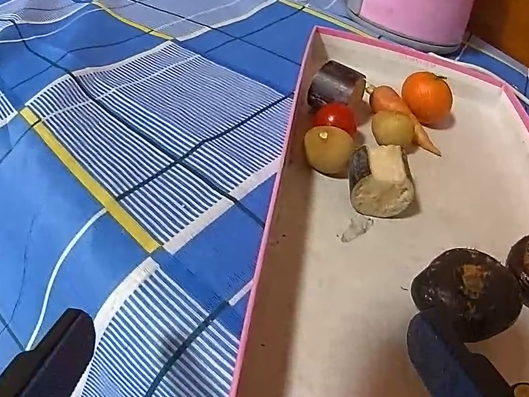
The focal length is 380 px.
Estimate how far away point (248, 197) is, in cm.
19.2
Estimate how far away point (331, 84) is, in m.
0.225
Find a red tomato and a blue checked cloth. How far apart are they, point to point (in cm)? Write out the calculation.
Red tomato: pixel (336, 115), depth ≈ 21.2 cm
Blue checked cloth: pixel (105, 123), depth ≈ 22.8 cm
Gap in the image plane ≈ 14.4 cm
Depth gap = 22.8 - 21.2 = 1.6 cm
Total distance = √(gap in the image plane² + depth gap²) = √(14.4² + 1.6²) = 14.5 cm
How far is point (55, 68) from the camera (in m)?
0.268
